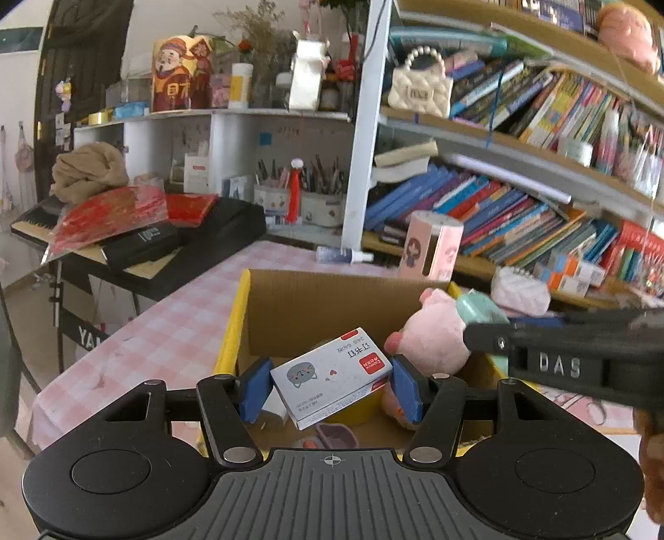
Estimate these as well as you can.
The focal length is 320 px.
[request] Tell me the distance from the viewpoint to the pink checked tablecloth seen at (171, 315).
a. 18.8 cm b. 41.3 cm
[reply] b
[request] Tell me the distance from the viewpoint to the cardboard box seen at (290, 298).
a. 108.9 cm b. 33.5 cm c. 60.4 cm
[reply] b
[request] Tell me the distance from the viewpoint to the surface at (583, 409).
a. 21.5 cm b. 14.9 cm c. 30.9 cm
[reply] c
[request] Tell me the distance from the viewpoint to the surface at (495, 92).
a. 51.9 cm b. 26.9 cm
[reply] a
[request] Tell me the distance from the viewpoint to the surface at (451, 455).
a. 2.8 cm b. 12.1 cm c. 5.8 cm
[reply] c
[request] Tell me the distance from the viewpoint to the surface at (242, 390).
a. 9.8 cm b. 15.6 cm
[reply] a
